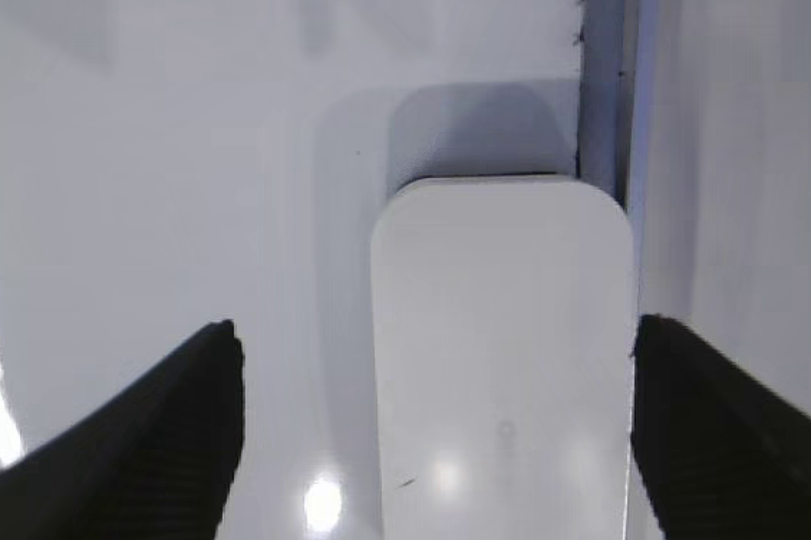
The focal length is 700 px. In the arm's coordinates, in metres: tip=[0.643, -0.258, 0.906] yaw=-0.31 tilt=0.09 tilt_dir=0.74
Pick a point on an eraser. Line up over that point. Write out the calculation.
Eraser: pixel (501, 374)
Spot straight below the gripper: (423, 250)
Gap right in the image ≈ 0.020 m
Gap up in the image ≈ -0.032 m
Image right, in the arm's axes = (cos(yaw), sin(yaw)) = (cos(-0.31), sin(-0.31)) = (0.952, -0.305)
Image up, in the arm's axes = (-sin(yaw), cos(yaw)) = (0.305, 0.952)
Move = gap right × image right + gap up × image up = 0.020 × (0.952, -0.305) + (-0.032) × (0.305, 0.952) = (0.009, -0.037) m
New position = tip + move = (0.643, -0.258) + (0.009, -0.037) = (0.652, -0.295) m
Distance to move = √(0.009² + (-0.037)²) = 0.038 m
Lined up already (within 0.02 m)? 0.038 ≥ 0.02, so no
